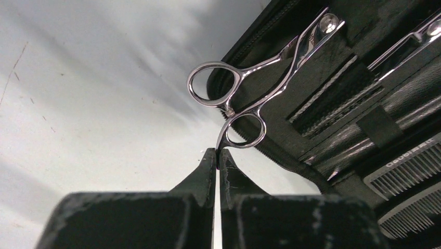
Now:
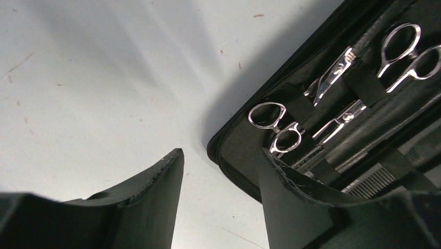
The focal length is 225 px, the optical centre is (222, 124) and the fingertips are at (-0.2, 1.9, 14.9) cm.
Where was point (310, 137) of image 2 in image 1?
[364, 67]
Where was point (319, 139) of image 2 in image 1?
[379, 71]
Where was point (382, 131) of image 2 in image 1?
out of view
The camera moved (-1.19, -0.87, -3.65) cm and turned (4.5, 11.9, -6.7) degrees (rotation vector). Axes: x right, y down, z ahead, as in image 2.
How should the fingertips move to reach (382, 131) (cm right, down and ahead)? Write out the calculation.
In image 1: out of view, so can't triangulate
Estimated depth ≈ 19.2 cm
Right of the camera ≈ 13.9 cm
Down from the camera ≈ 0.6 cm
Offset = (right, down, depth) - fingertips = (13.9, 0.6, 19.2) - (-0.2, 1.9, 14.9) = (14.1, -1.3, 4.3) cm
If I closed now, would that point be between the fingertips? no
